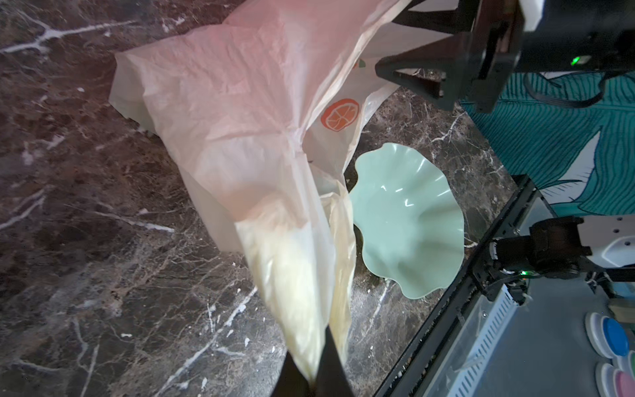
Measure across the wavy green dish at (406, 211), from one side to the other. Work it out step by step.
Actual size ≈ 18.0 cm
Opposite edges: (360, 231), (459, 206)
Size in pixels = √((459 - 360)² + (231 - 206)²) = 102 px
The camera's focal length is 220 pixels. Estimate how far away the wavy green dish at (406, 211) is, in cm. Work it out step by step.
Depth = focal length × actual size / size in pixels = 220 × 18.0 / 102 = 38.8 cm
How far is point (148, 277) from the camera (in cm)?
25.5
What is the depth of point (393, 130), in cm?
48.2
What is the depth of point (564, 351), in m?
0.47
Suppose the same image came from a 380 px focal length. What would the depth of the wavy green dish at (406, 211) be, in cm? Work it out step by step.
Depth = focal length × actual size / size in pixels = 380 × 18.0 / 102 = 67.1 cm
